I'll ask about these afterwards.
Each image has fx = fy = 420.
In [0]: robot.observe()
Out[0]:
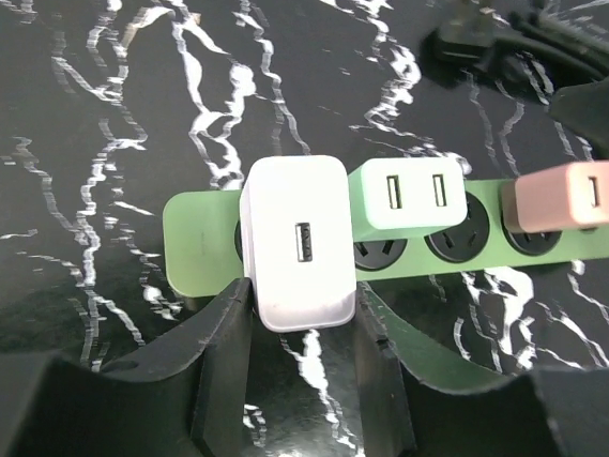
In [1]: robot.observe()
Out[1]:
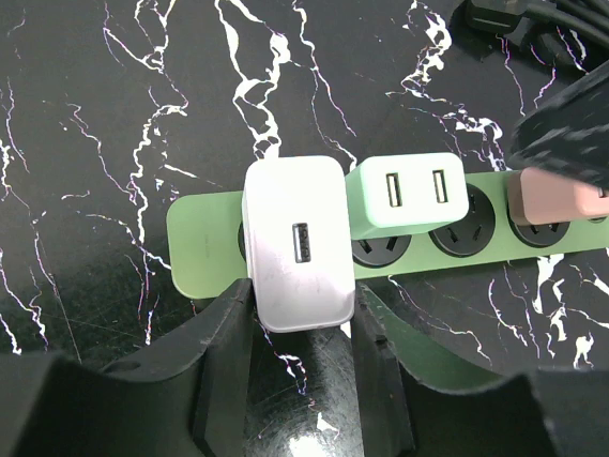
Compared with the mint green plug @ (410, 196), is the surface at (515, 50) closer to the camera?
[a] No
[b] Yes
[a]
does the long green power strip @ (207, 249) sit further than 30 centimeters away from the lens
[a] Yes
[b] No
[b]
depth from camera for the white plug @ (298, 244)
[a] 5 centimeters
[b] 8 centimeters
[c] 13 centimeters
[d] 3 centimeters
[c]
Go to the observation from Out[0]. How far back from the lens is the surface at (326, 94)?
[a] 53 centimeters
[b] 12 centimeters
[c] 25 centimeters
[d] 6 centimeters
[c]
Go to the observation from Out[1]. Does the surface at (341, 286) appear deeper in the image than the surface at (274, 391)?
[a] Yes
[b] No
[b]
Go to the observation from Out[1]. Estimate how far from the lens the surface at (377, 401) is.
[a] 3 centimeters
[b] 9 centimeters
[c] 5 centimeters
[b]
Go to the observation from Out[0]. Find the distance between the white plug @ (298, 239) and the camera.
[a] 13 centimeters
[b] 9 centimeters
[a]
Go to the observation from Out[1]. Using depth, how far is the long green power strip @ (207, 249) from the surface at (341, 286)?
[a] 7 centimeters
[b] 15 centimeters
[a]
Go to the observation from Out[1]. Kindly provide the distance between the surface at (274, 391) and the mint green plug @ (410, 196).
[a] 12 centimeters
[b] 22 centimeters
[a]
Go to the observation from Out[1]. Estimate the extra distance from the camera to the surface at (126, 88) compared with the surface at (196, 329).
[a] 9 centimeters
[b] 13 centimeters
[b]
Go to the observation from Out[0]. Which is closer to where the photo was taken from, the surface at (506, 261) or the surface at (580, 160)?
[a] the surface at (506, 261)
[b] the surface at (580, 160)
[a]
